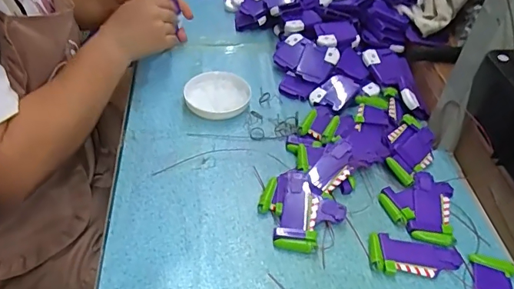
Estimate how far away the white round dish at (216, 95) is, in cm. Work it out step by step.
Edge pixels: (183, 95), (251, 95)
Actual size ≈ 9.4 cm
Apparent size = 251 - 183 = 68 px
Focal length ≈ 440 px
Distance = focal length * actual size / apparent size = 440 * 9.4 / 68 = 60.8 cm
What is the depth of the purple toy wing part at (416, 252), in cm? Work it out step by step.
Edge pixels: (368, 242), (463, 263)
Actual size ≈ 9.8 cm
Apparent size = sqrt((463 - 368)^2 + (263 - 242)^2) = 97 px
Distance = focal length * actual size / apparent size = 440 * 9.8 / 97 = 44.5 cm
